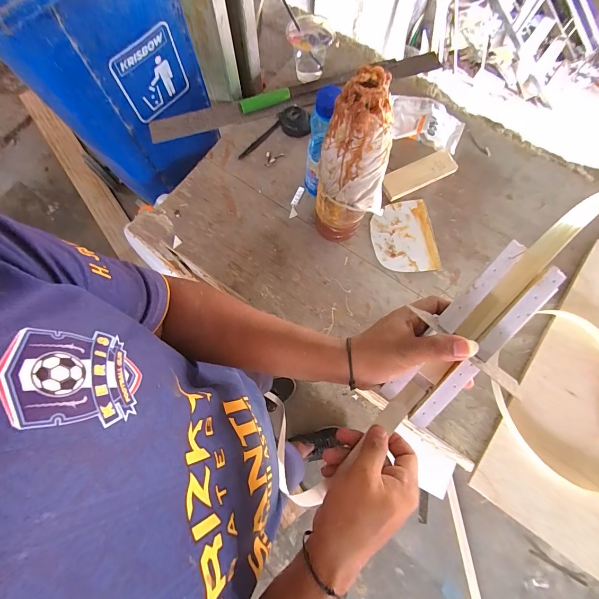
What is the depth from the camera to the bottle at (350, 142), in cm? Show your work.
Edge pixels: (371, 65), (339, 240)
Physical size parallel to the image plane ≈ 26.1 cm
Size in the image = sqrt((371 - 339)^2 + (240 - 65)^2) = 178 px
Focal length ≈ 320 px
Depth = focal length * physical size / size in the image = 320 * 26.1 / 178 = 46.9 cm
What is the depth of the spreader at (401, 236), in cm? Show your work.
Edge pixels: (405, 200), (405, 273)
Physical size parallel to the image plane ≈ 14.1 cm
Size in the image = 273 - 200 = 73 px
Depth = focal length * physical size / size in the image = 320 * 14.1 / 73 = 61.8 cm
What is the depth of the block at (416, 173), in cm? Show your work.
Edge pixels: (383, 191), (453, 158)
Physical size parallel to the image plane ≈ 15.5 cm
Size in the image = sqrt((453 - 383)^2 + (191 - 158)^2) = 77 px
Depth = focal length * physical size / size in the image = 320 * 15.5 / 77 = 64.4 cm
